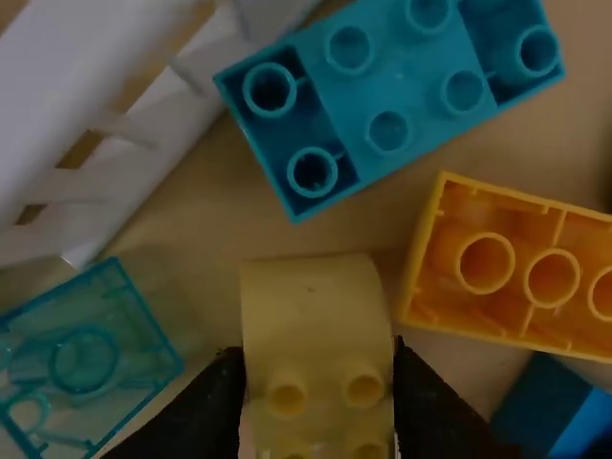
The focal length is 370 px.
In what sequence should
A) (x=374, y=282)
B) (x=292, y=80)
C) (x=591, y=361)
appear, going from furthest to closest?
(x=591, y=361), (x=374, y=282), (x=292, y=80)

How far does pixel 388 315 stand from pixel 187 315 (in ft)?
0.17

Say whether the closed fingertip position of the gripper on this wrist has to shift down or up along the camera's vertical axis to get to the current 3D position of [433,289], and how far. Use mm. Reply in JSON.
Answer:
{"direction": "up", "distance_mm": 21}

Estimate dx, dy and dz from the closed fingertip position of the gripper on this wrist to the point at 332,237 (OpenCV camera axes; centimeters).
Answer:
(0.4, -3.3, 0.5)

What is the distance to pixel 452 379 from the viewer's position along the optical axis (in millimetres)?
110

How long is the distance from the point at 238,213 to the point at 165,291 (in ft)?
0.09

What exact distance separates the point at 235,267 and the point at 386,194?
0.145 ft

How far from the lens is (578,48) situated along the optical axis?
0.10 metres

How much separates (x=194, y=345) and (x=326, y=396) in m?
0.04

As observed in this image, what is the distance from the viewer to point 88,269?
0.09 meters

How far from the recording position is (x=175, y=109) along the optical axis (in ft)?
0.28

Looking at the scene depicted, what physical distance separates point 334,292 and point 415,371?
0.02 m

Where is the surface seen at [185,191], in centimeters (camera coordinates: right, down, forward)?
(-3.2, -1.0, 9.3)

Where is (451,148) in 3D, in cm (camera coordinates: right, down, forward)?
(3.6, -2.2, 9.8)

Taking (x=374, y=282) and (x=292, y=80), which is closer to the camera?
(x=292, y=80)

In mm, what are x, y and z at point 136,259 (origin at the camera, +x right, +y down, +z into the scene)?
(-45, 7, 94)

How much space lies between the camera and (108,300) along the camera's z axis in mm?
90

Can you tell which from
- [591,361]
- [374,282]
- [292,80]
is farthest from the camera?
[591,361]

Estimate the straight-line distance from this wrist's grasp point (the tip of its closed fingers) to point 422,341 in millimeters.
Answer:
33

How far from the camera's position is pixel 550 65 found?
0.07 metres

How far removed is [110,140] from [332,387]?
76 millimetres

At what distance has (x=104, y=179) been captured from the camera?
8.5cm

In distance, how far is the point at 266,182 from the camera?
0.10 m

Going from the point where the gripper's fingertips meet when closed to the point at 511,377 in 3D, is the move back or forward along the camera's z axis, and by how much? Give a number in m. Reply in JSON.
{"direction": "forward", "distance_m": 0.018}

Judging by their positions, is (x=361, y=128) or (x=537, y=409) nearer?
(x=361, y=128)

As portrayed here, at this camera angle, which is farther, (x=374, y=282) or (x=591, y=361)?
(x=591, y=361)

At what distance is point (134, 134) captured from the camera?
0.07 meters
